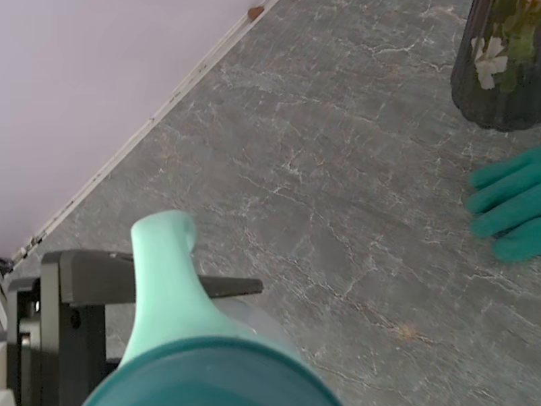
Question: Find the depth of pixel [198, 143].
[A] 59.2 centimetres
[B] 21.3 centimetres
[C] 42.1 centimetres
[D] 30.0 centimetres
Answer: [A]

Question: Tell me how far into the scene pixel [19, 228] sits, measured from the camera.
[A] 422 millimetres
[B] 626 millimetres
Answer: [B]

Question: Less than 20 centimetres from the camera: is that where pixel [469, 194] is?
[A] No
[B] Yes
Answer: [A]

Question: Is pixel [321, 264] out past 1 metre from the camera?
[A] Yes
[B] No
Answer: [B]

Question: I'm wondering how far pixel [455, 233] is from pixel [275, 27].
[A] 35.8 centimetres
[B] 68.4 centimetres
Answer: [A]

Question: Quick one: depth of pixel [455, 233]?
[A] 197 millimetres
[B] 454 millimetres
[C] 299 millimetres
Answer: [B]

